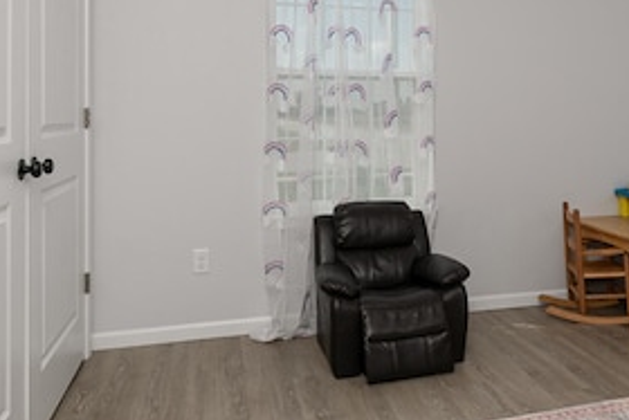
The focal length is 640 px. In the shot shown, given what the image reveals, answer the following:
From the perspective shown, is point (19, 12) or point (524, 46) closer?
point (19, 12)

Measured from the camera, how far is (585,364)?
3061 millimetres

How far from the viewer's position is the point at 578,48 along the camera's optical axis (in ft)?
12.5

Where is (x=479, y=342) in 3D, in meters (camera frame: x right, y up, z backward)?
(0.90, -0.69, -3.45)

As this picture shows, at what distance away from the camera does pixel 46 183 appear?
105 inches

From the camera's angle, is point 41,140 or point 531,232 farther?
point 531,232

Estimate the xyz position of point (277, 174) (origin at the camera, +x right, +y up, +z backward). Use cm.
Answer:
(-18, 21, -359)

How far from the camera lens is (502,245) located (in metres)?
3.90

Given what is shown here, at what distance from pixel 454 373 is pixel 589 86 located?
6.79 feet

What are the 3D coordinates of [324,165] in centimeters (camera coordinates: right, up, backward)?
(8, 27, -364)

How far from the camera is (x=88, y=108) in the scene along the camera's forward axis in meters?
3.37

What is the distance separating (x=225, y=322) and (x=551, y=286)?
199 cm

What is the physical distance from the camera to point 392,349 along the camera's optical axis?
2981 millimetres

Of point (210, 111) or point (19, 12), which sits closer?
point (19, 12)

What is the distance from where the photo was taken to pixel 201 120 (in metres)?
3.56

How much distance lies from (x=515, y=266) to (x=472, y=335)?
0.63 m

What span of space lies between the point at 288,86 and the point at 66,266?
4.53 feet

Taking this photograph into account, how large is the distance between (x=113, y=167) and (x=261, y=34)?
1.03 metres

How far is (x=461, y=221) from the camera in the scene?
12.6ft

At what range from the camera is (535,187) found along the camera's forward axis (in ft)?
12.8

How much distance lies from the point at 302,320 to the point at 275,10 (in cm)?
171
